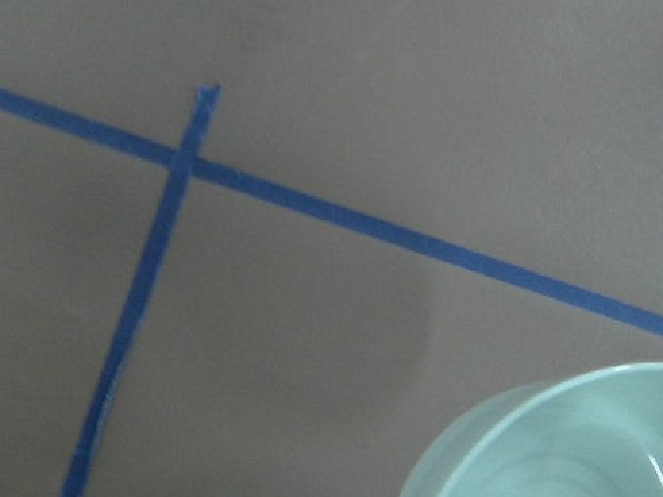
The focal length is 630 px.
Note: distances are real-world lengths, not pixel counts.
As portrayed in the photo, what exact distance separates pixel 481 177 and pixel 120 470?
22.0cm

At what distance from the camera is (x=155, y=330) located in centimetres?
28.8

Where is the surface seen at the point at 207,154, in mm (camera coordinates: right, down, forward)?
(-59, -45, 304)

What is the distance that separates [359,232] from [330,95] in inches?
2.80

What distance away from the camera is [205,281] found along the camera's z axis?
0.294 m

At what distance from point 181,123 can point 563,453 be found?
22.0 cm

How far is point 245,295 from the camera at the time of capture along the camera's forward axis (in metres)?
0.296

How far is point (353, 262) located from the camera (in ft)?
0.999

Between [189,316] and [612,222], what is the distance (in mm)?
219

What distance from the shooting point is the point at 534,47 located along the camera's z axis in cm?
33.4

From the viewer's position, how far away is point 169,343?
288 millimetres

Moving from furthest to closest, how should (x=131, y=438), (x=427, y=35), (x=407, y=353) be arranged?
1. (x=427, y=35)
2. (x=407, y=353)
3. (x=131, y=438)

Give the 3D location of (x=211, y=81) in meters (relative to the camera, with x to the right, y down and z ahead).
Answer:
(-0.058, -0.081, 0.310)

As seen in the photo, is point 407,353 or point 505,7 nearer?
point 407,353

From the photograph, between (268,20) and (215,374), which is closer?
(215,374)

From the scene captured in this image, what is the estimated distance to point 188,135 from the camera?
304 millimetres

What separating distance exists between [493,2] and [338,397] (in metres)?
0.221

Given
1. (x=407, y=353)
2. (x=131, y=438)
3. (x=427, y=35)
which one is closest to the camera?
(x=131, y=438)

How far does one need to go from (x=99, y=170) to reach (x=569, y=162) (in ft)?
0.768

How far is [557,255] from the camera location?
318mm

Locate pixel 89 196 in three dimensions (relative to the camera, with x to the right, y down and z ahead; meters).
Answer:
(-0.112, -0.024, 0.294)

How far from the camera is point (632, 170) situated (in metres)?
0.331

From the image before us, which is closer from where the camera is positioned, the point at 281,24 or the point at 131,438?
the point at 131,438
